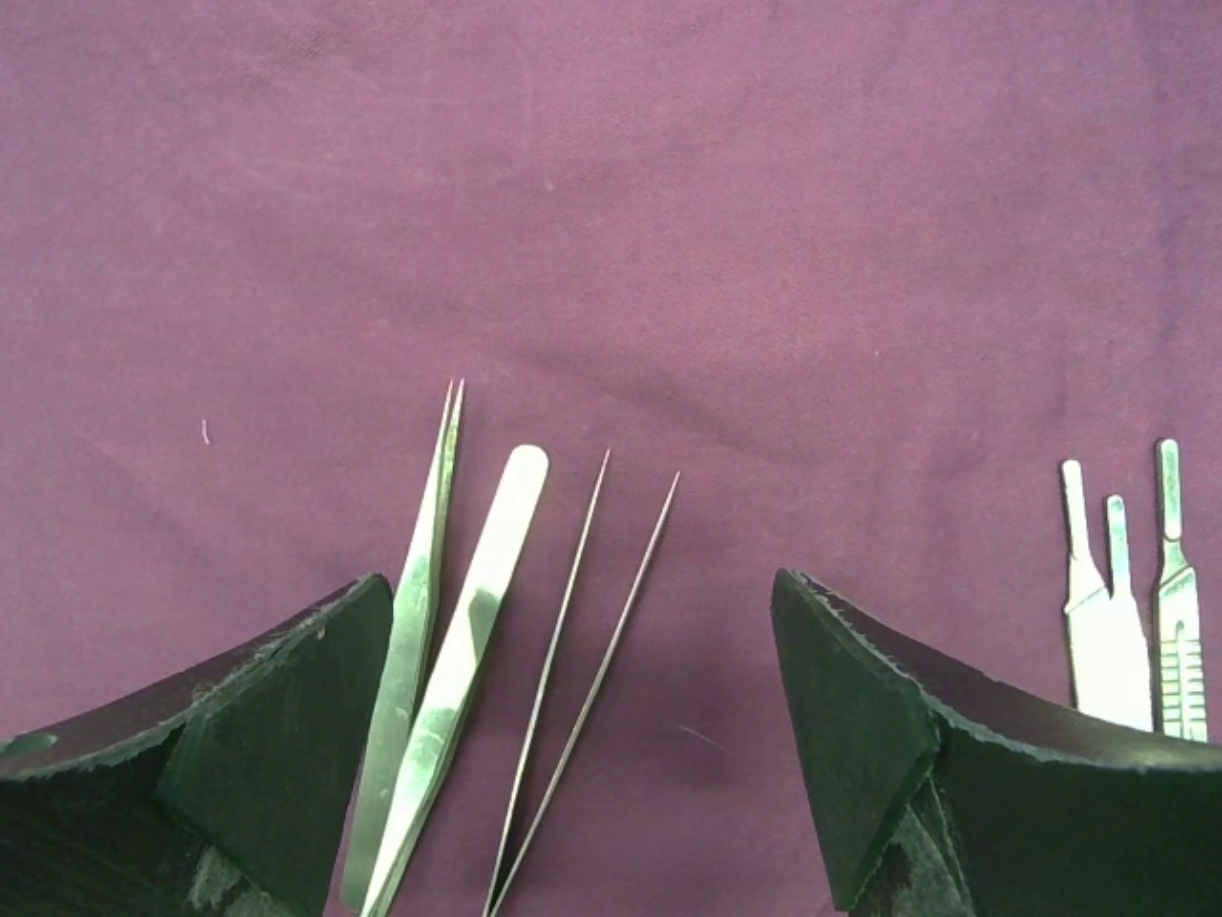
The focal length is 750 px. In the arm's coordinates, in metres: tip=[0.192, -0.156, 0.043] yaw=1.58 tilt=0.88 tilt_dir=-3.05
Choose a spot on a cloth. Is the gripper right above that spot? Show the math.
Cloth: at (850, 262)
Spot straight below the gripper: (598, 571)
Gap right in the picture ≈ 0.060 m
Gap up in the picture ≈ 0.072 m
Picture right, in the arm's axes = (cos(yaw), sin(yaw)) = (cos(1.58), sin(1.58)) = (-0.009, 1.000)
Picture up, in the arm's axes = (-sin(yaw), cos(yaw)) = (-1.000, -0.009)
Move = gap right × picture right + gap up × picture up = 0.060 × (-0.009, 1.000) + 0.072 × (-1.000, -0.009) = (-0.073, 0.059) m
New position = tip + move = (0.192, -0.156) + (-0.073, 0.059) = (0.119, -0.097) m
Length of the move = √((-0.073)² + 0.059²) = 0.094 m
Lined up (within 0.02 m)? 0.094 ≥ 0.02, so no
